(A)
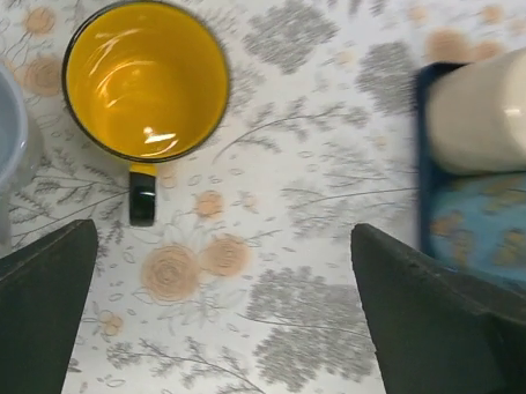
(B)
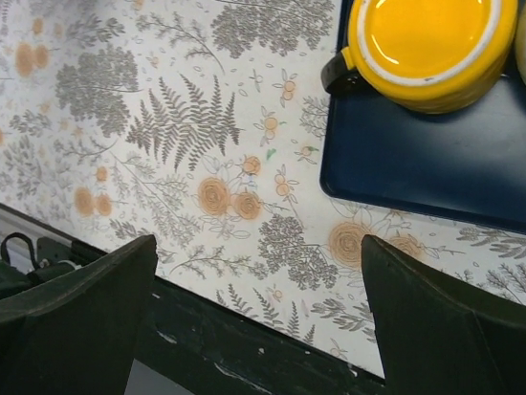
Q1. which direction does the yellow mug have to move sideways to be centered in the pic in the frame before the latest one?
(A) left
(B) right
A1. (B) right

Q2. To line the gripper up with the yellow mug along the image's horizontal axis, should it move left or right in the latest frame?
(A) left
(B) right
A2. (B) right

